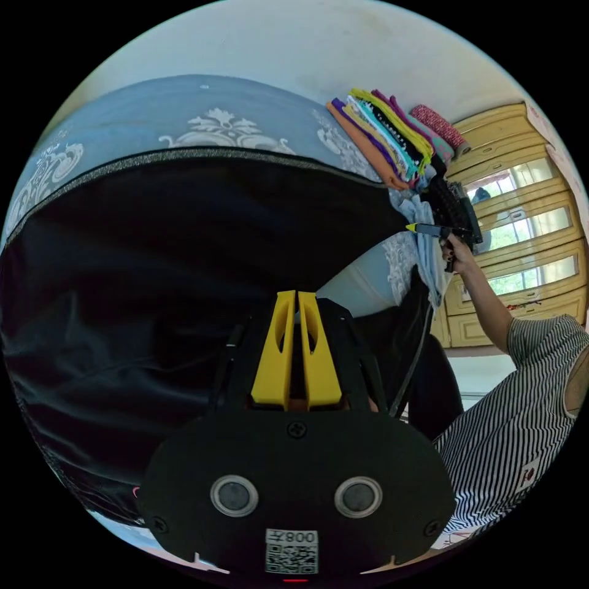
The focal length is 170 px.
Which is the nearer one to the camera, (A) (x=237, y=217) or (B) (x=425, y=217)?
(A) (x=237, y=217)

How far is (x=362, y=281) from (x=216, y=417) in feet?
0.88

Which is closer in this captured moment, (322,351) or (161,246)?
(322,351)

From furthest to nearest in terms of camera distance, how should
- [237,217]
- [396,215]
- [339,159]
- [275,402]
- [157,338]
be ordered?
[396,215]
[339,159]
[237,217]
[157,338]
[275,402]

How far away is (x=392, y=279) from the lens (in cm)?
33.0

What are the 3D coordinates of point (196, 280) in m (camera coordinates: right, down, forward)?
(-0.088, -0.017, 0.136)

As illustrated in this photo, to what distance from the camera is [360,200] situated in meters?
0.32

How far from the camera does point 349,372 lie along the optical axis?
0.07 metres

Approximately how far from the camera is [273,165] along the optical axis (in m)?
0.21

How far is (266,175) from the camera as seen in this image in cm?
19.5

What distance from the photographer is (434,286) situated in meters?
0.47

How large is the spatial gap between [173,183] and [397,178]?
632mm

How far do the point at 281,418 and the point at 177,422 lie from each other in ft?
0.42

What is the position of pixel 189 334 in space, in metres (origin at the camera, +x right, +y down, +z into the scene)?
(-0.089, 0.029, 0.126)

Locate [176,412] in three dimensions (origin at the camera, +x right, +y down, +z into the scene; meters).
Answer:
(-0.101, 0.094, 0.105)

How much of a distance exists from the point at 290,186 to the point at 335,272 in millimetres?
139

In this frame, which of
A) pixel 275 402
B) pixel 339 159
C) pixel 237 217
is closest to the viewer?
pixel 275 402

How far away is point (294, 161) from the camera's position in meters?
0.23

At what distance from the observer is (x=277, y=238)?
7.44 inches

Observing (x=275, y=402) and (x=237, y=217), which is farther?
(x=237, y=217)

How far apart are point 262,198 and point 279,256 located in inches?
3.06

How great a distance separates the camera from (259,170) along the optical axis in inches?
7.49

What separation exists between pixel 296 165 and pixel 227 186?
0.452ft
